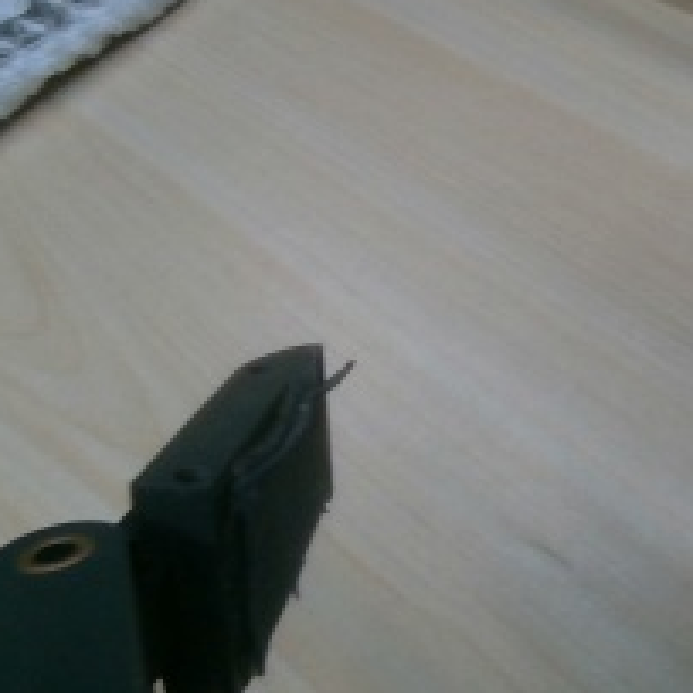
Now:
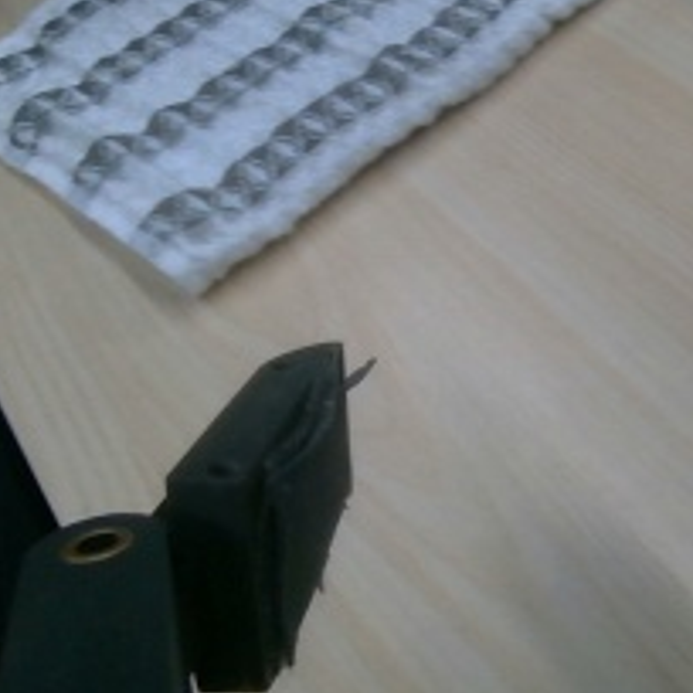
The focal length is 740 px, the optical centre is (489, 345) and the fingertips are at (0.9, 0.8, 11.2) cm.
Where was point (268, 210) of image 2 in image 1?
out of view
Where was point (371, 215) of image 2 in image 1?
[37, 144]
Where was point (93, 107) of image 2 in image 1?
out of view
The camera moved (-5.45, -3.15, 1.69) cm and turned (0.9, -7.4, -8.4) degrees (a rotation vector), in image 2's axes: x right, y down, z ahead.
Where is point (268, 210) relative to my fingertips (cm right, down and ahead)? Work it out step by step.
In image 1: out of view, so can't triangulate
Estimated depth ≈ 18.4 cm
Right of the camera = (x - centre x) · depth / focal length = (268 - 489) · 18.4 / 740 = -5.5 cm
Down from the camera = (y - centre y) · depth / focal length = (210 - 345) · 18.4 / 740 = -3.4 cm
Offset = (right, down, depth) - fingertips = (-5.5, -3.4, 18.4) - (0.9, 0.8, 11.2) = (-6.4, -4.2, 7.2) cm
Is that point where the fingertips would close? no
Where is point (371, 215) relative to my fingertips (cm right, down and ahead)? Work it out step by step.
In image 1: (37, 144)
Lens distortion: small
Corrected for the turn = (37, 144) rotated by (-0.9, 7.4, 8.4) degrees = (191, 116)
Shift in x = 191 - 371 = -180 px
Pixels from centre = 191 - 489 = -298 px
Depth = (focal length · move right - pixels from centre · move ahead) / shift = (740 · (-5.45) - (-298) · 1.69) / (-180) = (-4033 - (-503.62)) / (-180) = -3529.38 / (-180) = 19.6 cm
Right of the camera = (x - centre x) · depth / focal length = (371 - 489) · 19.6 / 740 = -3.1 cm
Down from the camera = (y - centre y) · depth / focal length = (215 - 345) · 19.6 / 740 = -3.4 cm
Offset = (right, down, depth) - fingertips = (-3.1, -3.4, 19.6) - (0.9, 0.8, 11.2) = (-4.0, -4.2, 8.4) cm
Is that point where the fingertips would close? no
